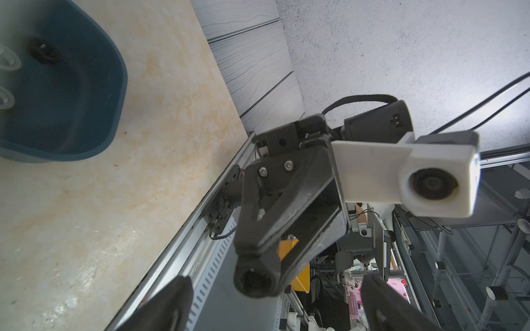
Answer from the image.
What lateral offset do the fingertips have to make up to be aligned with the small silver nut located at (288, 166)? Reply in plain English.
Around 1.1 cm to the right.

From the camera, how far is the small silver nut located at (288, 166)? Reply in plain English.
It's about 12.7 cm away.

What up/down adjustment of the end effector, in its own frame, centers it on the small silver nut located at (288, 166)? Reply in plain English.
Jog 3.6 cm up.

